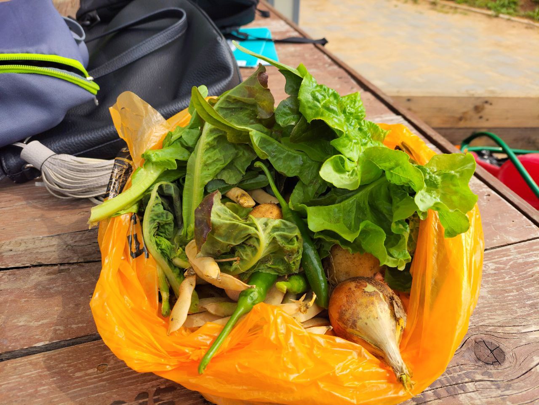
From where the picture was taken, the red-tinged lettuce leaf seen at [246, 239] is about 0.48 metres away.
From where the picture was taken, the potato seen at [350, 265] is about 0.51 metres away.
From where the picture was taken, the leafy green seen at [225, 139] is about 0.54 metres away.
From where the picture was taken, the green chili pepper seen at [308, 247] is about 0.50 metres away.
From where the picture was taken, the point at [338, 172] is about 0.48 metres away.
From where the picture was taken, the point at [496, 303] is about 0.56 metres away.
